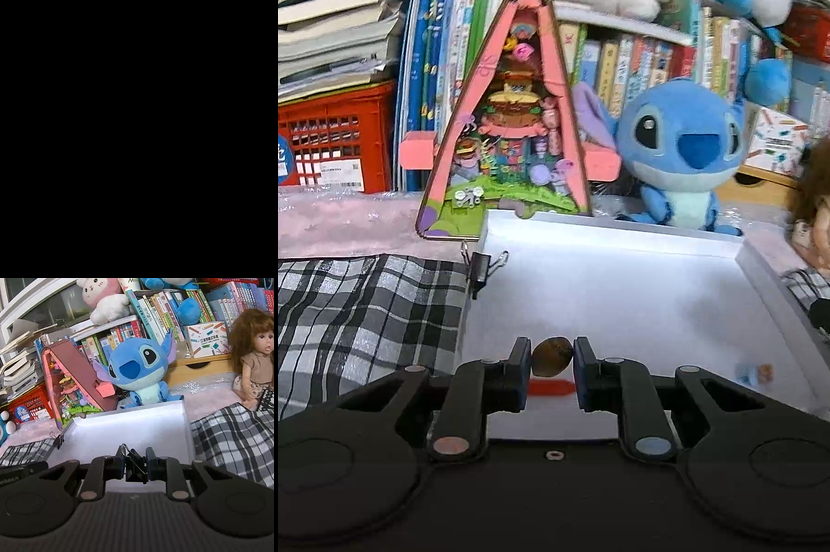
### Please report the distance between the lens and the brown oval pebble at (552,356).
Approximately 0.16 m.

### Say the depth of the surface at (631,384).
Approximately 0.09 m.

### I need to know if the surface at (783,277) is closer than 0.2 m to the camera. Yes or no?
No.

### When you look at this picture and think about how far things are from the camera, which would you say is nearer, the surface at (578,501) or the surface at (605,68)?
The surface at (578,501).

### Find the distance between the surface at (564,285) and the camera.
Approximately 0.30 m.

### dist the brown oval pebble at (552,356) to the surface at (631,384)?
Approximately 0.07 m.

